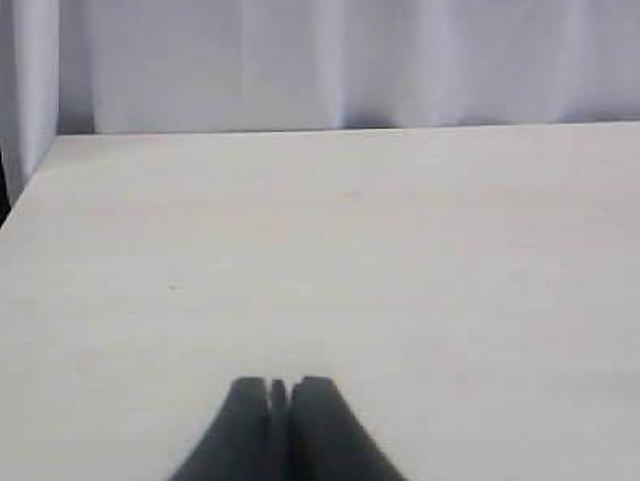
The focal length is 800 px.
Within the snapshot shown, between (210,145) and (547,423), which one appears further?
(210,145)

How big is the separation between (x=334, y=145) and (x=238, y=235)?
17.1 cm

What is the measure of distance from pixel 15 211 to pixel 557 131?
47.5 centimetres

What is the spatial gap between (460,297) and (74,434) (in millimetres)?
253

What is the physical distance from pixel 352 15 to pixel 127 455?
17.22 inches

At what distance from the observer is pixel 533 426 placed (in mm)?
425

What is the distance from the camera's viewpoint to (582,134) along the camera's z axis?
0.730 meters

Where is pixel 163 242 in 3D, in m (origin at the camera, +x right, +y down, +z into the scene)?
(-0.116, 0.001, 0.592)

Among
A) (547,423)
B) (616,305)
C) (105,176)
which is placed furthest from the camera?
(105,176)

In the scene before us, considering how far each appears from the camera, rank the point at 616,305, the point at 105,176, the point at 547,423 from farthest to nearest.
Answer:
1. the point at 105,176
2. the point at 616,305
3. the point at 547,423

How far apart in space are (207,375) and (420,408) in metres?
0.124

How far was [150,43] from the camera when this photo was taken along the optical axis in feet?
2.317

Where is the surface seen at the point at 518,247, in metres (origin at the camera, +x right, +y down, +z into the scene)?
(0.141, 0.005, 0.574)

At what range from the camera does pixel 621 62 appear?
72.8 centimetres

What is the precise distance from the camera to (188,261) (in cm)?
56.7

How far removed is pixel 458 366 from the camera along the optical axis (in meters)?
0.467

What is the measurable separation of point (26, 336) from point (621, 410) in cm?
35.2

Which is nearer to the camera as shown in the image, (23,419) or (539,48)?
(23,419)

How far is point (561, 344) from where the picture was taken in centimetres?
48.1

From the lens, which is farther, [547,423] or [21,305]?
[21,305]

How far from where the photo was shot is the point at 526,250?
0.570 m

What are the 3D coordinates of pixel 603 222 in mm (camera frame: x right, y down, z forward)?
(208, -13, 600)

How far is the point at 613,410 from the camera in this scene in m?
0.434
